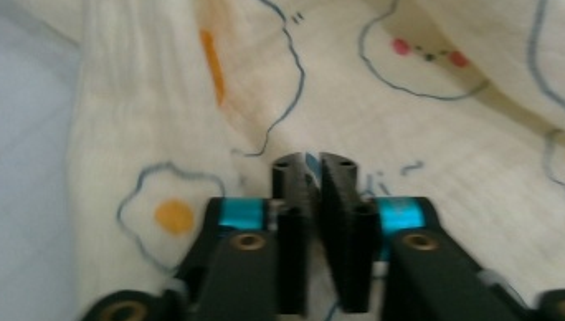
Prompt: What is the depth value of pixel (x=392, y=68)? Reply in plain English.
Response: Looks like 14.3 cm.

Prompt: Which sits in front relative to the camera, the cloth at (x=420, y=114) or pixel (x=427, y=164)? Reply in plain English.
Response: Looks like pixel (x=427, y=164).

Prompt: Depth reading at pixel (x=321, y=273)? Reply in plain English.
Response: Its depth is about 8.8 cm.

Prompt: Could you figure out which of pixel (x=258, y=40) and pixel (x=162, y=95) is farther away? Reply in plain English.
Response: Pixel (x=258, y=40), by depth.

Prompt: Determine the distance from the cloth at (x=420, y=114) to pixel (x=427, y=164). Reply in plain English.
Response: Straight line: 3.5 cm.

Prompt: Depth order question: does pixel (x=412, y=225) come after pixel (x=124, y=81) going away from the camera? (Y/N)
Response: N

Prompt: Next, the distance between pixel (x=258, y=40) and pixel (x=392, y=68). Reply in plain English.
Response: About 5.4 cm, straight-line.

